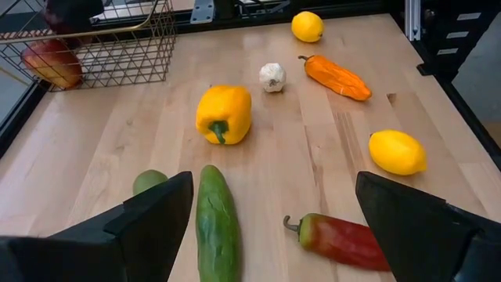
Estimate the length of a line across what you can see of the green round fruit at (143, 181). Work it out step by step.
Actual size ≈ 3.6 cm
Opposite edges: (133, 186), (161, 173)
Size in pixels = √((161 - 133)² + (186 - 173)²) = 31 px
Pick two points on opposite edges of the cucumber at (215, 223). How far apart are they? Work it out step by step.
Actual size ≈ 4.6 cm
Opposite edges: (195, 224), (238, 222)
Size in pixels = √((238 - 195)² + (224 - 222)²) = 43 px
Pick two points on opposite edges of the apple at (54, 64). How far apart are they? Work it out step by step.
Actual size ≈ 7.3 cm
Opposite edges: (41, 78), (69, 50)
Size in pixels = √((69 - 41)² + (78 - 50)²) = 40 px
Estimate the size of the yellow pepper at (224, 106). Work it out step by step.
Actual size ≈ 8.0 cm
Opposite edges: (222, 143), (226, 85)
Size in pixels = √((226 - 222)² + (143 - 85)²) = 58 px
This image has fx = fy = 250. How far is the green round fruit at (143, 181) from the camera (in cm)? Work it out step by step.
Distance = focal length × actual size / size in pixels = 250 × 3.6 / 31 = 29.0 cm
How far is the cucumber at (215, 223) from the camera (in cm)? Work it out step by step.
Distance = focal length × actual size / size in pixels = 250 × 4.6 / 43 = 26.7 cm
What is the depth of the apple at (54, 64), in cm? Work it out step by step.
Distance = focal length × actual size / size in pixels = 250 × 7.3 / 40 = 45.6 cm
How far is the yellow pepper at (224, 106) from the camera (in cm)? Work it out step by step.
Distance = focal length × actual size / size in pixels = 250 × 8.0 / 58 = 34.5 cm
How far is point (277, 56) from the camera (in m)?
0.50
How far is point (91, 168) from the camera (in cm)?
37.7
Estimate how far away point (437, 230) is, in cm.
6.6
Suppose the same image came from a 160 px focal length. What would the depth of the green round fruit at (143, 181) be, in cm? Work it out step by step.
Distance = focal length × actual size / size in pixels = 160 × 3.6 / 31 = 18.6 cm
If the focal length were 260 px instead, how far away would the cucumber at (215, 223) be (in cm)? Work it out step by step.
Distance = focal length × actual size / size in pixels = 260 × 4.6 / 43 = 27.8 cm
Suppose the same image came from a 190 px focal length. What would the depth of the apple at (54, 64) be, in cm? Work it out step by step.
Distance = focal length × actual size / size in pixels = 190 × 7.3 / 40 = 34.7 cm
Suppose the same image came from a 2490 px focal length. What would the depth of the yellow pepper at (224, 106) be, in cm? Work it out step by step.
Distance = focal length × actual size / size in pixels = 2490 × 8.0 / 58 = 343.4 cm
